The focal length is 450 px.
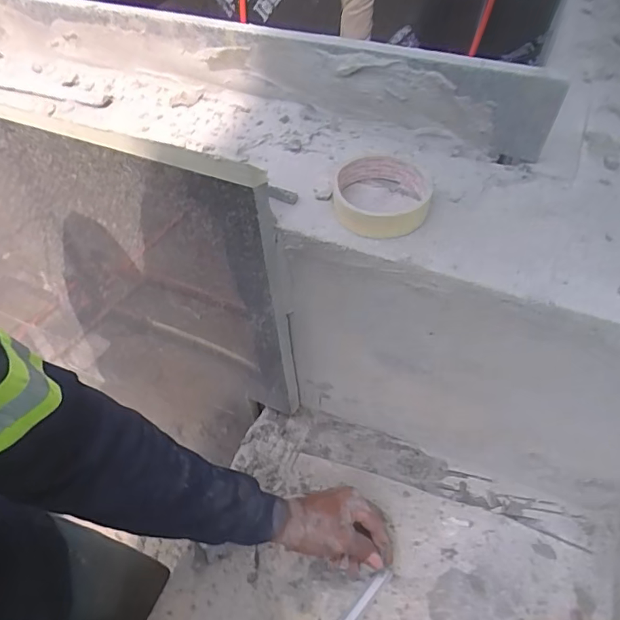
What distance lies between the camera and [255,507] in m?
0.447

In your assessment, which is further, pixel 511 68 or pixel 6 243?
pixel 6 243

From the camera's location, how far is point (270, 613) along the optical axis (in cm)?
51.8

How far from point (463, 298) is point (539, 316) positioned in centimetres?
5.6

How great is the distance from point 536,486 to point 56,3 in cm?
81.3

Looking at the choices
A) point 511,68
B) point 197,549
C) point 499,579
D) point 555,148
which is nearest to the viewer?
point 511,68

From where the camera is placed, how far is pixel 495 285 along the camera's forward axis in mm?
340

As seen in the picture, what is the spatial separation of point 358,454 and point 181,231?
0.382 m

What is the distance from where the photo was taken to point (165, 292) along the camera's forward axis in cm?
52.7

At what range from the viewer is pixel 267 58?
1.523 feet

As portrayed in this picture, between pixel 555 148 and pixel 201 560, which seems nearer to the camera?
pixel 555 148

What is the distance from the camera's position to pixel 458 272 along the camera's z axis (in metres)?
0.346

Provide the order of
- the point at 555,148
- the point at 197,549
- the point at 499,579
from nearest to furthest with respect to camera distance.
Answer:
1. the point at 555,148
2. the point at 499,579
3. the point at 197,549

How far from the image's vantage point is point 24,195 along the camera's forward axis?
495 millimetres

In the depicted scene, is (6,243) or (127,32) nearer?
(127,32)

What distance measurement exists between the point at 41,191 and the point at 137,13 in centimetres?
22.2

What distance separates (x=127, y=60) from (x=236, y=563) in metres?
0.626

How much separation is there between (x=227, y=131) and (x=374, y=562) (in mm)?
503

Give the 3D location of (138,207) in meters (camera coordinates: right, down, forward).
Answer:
(-0.162, -0.096, 0.422)

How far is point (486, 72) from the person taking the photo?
389mm

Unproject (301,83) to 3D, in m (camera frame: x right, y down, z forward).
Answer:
(-0.009, -0.237, 0.468)

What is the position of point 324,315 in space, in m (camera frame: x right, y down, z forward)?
(0.015, 0.006, 0.456)

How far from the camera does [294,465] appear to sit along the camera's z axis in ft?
1.995
